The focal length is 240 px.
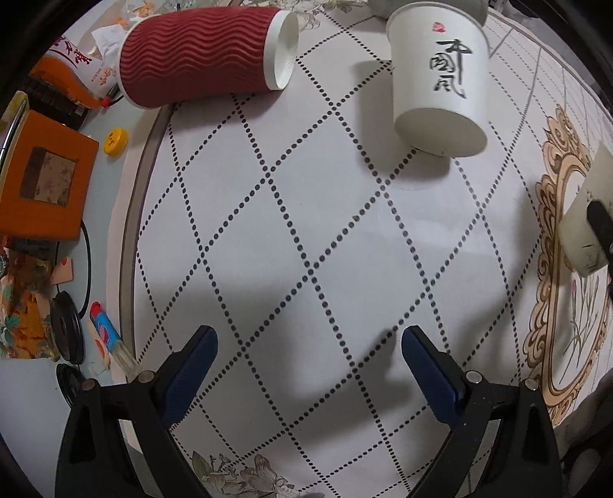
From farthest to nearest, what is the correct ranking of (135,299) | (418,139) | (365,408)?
(135,299) > (365,408) > (418,139)

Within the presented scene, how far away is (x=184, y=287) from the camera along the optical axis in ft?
0.439

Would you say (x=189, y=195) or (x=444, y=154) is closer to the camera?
(x=444, y=154)

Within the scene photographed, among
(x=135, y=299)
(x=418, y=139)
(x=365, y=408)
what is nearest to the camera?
(x=418, y=139)

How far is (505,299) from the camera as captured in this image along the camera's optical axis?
0.362 feet

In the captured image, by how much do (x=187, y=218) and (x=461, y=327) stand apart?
18.2 centimetres

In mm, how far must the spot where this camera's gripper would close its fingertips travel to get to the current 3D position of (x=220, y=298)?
53

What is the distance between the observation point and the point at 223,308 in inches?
5.13

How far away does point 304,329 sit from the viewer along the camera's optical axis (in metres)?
0.125

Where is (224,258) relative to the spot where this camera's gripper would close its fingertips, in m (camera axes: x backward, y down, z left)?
(0.000, -0.036, 0.048)

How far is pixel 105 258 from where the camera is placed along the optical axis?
14.5 cm

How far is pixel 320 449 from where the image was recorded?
4.75 inches

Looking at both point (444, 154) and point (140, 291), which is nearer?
point (444, 154)

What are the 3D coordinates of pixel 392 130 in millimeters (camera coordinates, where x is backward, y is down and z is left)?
(-122, -79, -51)

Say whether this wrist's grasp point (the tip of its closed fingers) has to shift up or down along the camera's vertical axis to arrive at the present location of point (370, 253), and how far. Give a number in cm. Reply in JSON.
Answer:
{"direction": "up", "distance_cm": 3.8}

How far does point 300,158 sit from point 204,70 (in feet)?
0.262

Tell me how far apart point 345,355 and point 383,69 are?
19.7 cm

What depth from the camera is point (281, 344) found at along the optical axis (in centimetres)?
12.6

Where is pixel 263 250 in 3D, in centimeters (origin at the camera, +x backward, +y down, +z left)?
(-12.8, -0.5, 2.5)

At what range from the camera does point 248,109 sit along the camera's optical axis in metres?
0.133

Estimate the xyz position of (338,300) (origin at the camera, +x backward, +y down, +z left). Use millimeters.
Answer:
(-123, 21, -16)

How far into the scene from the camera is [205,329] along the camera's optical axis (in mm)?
98

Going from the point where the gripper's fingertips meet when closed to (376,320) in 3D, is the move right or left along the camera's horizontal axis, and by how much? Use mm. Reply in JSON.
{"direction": "right", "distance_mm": 37}

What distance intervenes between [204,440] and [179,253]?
147mm

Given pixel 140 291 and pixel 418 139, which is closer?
pixel 418 139

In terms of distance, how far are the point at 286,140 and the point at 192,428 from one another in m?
0.218

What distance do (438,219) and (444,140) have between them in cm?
4.6
